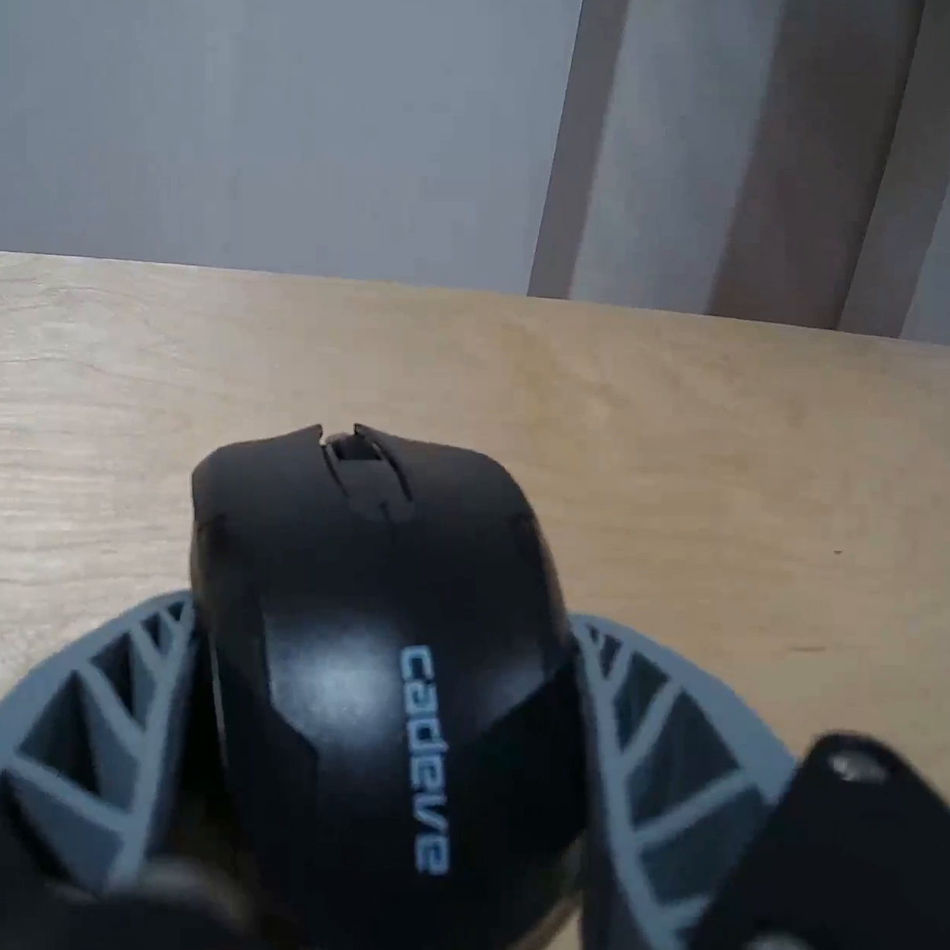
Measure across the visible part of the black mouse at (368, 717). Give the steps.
Physical span ≈ 4.7 cm
Edge pixels: (219, 743), (576, 683)
Apparent span = √((576 − 219)² + (743 − 683)²) = 362 px
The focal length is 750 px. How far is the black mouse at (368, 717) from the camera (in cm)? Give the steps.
Distance = focal length × physical span ÷ apparent span = 750 × 4.7 ÷ 362 = 9.7 cm
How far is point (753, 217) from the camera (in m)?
1.480
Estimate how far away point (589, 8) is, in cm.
128.1
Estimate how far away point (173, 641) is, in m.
0.103
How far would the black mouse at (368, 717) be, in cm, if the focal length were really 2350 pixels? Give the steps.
Distance = focal length × physical span ÷ apparent span = 2350 × 4.7 ÷ 362 = 30.5 cm
